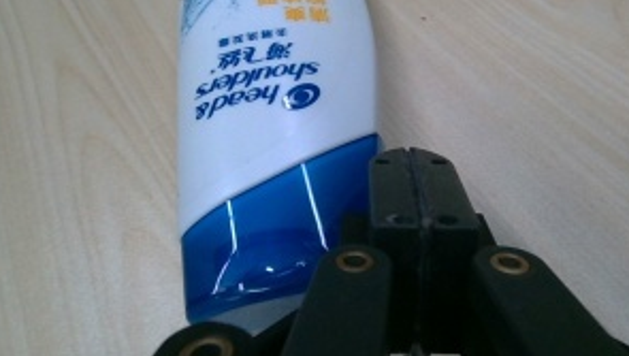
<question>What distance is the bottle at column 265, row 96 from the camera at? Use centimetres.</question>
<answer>The camera is 12.4 centimetres from the bottle at column 265, row 96.</answer>
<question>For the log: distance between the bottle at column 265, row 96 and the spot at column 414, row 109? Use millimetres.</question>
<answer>Straight line: 52 millimetres.</answer>
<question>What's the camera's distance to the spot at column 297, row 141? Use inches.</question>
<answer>Close to 4.6 inches.</answer>
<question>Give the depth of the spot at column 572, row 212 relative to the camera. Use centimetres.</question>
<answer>The depth is 12.3 centimetres.</answer>
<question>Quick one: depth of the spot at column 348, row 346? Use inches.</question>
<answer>Its depth is about 2.2 inches.</answer>
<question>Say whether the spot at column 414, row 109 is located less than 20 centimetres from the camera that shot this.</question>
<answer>yes</answer>
